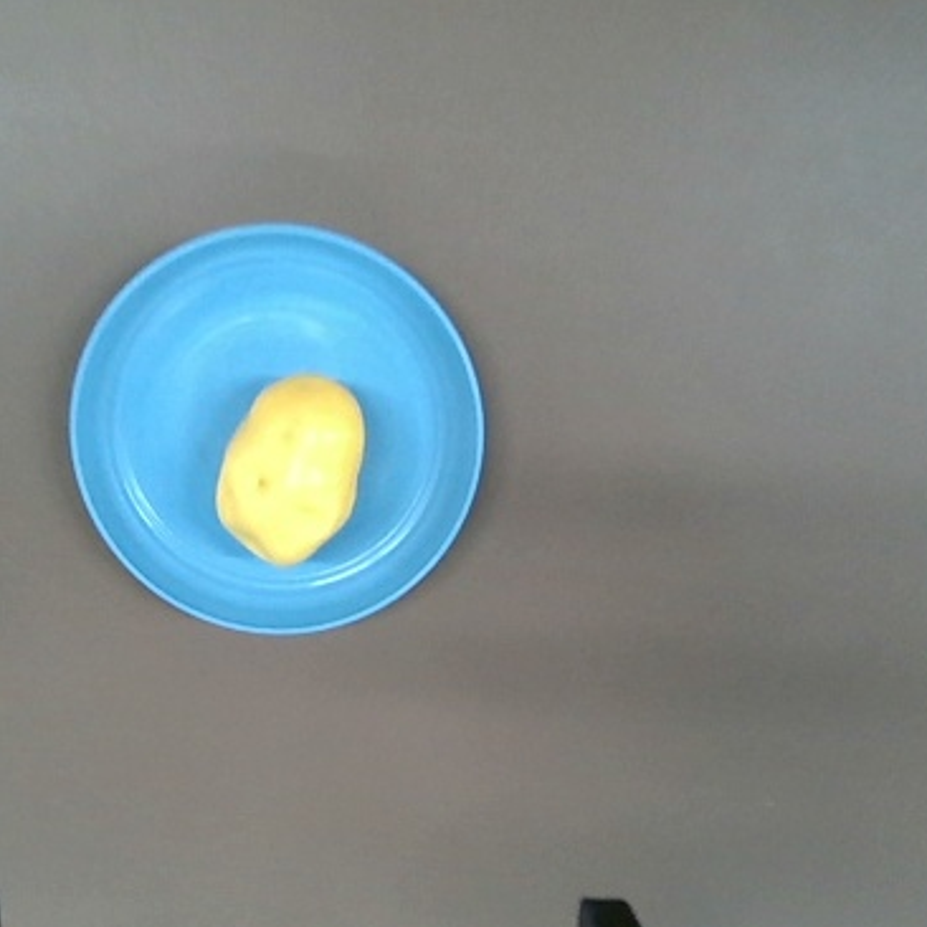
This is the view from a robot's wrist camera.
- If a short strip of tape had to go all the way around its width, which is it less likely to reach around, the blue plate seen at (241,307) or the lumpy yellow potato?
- the blue plate
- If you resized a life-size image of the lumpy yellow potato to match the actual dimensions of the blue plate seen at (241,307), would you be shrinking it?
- no
